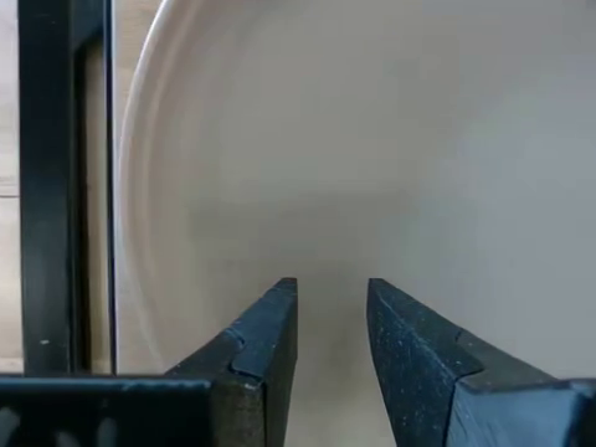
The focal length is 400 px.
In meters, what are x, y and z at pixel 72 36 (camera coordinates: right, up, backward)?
(-0.135, 0.112, -0.240)

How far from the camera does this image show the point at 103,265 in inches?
10.37

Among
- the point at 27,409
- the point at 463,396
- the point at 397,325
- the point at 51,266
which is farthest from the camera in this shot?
the point at 51,266

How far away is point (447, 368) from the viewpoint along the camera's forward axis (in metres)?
0.062

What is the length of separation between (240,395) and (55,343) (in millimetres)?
266

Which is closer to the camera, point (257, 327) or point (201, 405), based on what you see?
point (201, 405)

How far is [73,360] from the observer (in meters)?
0.255

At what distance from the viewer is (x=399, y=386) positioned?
0.268 feet

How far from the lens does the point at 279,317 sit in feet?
0.259

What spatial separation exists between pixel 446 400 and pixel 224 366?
1.38 inches

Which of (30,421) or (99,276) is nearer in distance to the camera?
(30,421)

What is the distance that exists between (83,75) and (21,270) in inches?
5.04

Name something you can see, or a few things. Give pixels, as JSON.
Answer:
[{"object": "beige plate", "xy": [422, 148]}]

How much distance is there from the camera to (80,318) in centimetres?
25.6

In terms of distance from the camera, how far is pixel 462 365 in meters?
0.062

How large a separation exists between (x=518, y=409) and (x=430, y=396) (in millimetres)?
23

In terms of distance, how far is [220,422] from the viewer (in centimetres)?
3.6

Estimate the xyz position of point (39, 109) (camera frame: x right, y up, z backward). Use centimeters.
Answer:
(-15.5, 6.8, -23.9)
